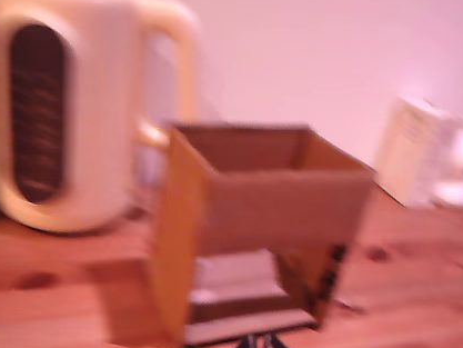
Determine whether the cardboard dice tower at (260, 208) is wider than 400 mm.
no
